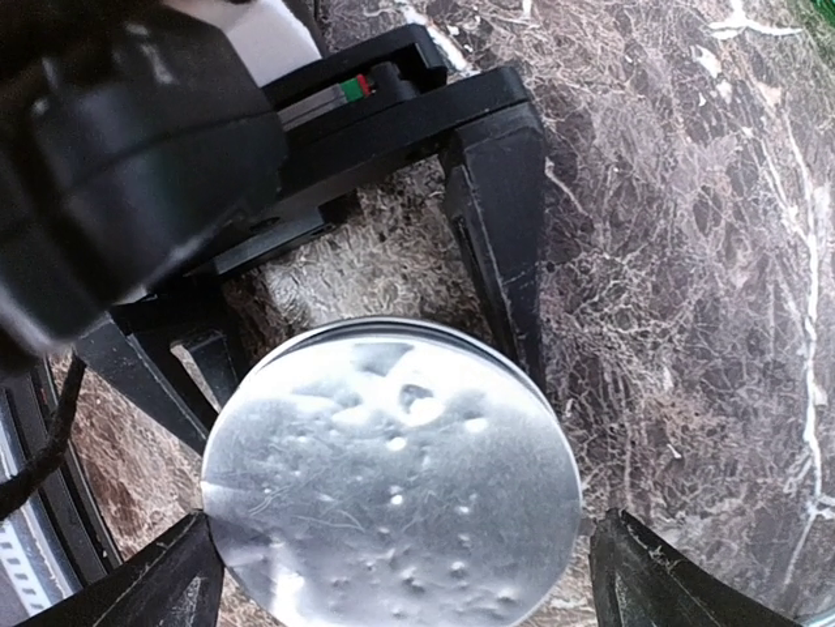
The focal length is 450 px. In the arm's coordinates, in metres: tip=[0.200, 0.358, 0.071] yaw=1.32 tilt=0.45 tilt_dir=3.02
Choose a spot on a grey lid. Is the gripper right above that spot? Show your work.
Grey lid: pixel (393, 482)
Spot straight below the gripper: (406, 541)
Error right in the image ≈ -0.002 m
Error up in the image ≈ 0.019 m
Image right, in the arm's axes = (cos(yaw), sin(yaw)) = (cos(1.32), sin(1.32)) = (0.248, 0.969)
Image up, in the arm's axes = (-sin(yaw), cos(yaw)) = (-0.969, 0.248)
Move = error right * image right + error up * image up = -0.002 * (0.248, 0.969) + 0.019 * (-0.969, 0.248) = (-0.019, 0.003) m
New position = tip + move = (0.200, 0.358) + (-0.019, 0.003) = (0.181, 0.361) m
Length of the move = sqrt((-0.019)^2 + 0.003^2) = 0.019 m
Lined up (within 0.02 m)? 0.019 < 0.02, so yes
